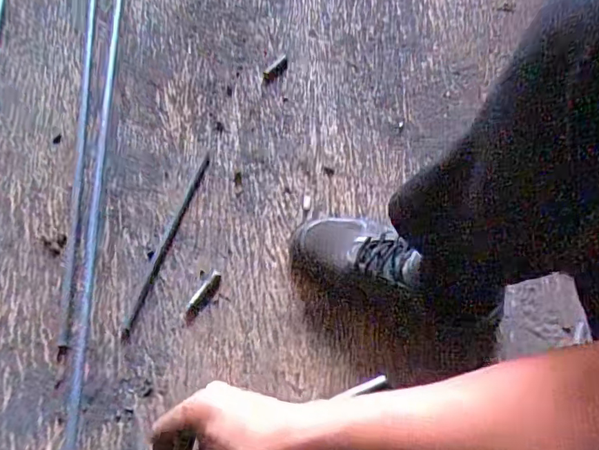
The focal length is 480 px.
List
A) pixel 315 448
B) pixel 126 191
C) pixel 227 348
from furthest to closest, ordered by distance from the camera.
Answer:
pixel 126 191 → pixel 227 348 → pixel 315 448

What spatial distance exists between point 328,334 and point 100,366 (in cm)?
29.6

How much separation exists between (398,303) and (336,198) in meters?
0.20

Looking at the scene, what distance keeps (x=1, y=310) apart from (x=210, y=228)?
298mm

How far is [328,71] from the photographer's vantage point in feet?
2.55

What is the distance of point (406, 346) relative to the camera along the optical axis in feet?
1.92

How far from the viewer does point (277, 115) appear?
745mm

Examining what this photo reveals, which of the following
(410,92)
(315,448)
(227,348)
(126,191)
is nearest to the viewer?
(315,448)

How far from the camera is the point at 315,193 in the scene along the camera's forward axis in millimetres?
701

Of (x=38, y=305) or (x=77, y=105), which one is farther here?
(x=77, y=105)

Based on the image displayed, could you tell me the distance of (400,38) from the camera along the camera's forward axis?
0.80 meters

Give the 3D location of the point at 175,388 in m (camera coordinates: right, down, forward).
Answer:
(-0.156, 0.206, 0.603)

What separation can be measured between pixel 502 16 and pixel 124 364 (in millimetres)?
798

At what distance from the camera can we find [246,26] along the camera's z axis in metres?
0.81

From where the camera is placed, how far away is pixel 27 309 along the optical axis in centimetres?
64.3

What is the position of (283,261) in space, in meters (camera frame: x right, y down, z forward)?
(-0.022, 0.050, 0.659)

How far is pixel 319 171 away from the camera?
711 millimetres

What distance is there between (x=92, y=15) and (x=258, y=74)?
0.31 m

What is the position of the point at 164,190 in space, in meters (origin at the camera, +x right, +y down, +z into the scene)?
(-0.198, -0.051, 0.701)

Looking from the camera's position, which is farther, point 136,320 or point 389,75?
point 389,75

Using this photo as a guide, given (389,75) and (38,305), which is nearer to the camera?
(38,305)

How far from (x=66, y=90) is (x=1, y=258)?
0.28 m

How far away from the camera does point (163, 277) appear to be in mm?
659
